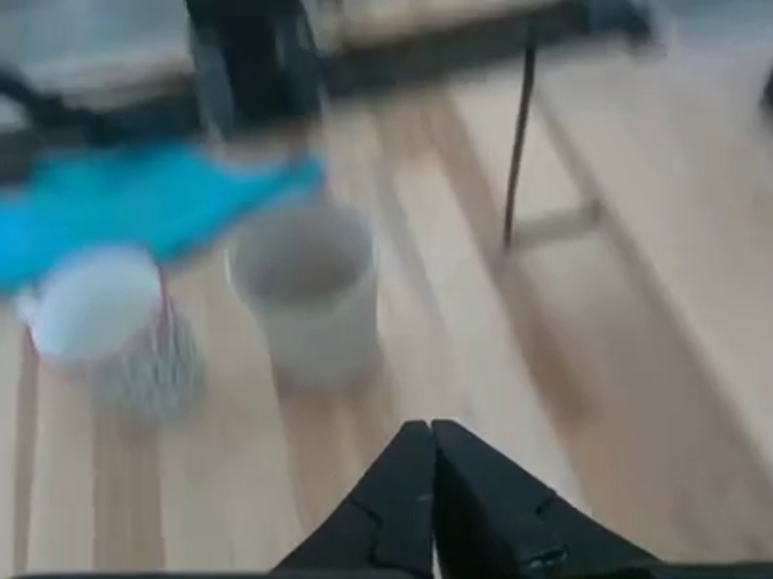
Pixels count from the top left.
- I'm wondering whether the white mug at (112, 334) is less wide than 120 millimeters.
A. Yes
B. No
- A. Yes
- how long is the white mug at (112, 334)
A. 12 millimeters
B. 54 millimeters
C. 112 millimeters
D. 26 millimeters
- C. 112 millimeters
